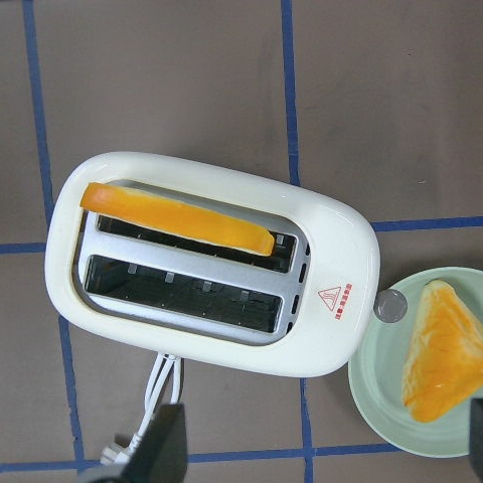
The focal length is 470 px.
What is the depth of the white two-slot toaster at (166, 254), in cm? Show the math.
True size ≈ 22.0 cm
Edge pixels: (49, 229), (375, 300)
Apparent size = √((375 - 49)² + (300 - 229)²) = 334 px
Distance = focal length · true size / apparent size = 470 · 22.0 / 334 = 31.0 cm
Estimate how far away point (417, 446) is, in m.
0.482
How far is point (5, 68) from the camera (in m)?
0.444
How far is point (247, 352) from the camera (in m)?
0.310
